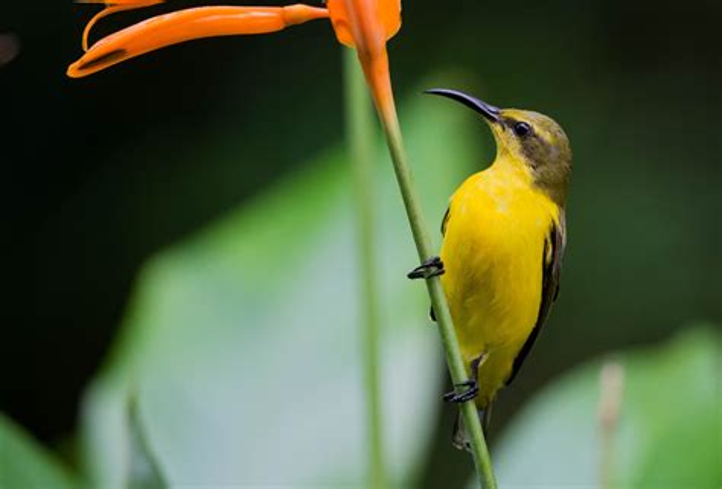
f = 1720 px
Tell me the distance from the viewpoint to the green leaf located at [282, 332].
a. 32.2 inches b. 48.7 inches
a. 32.2 inches
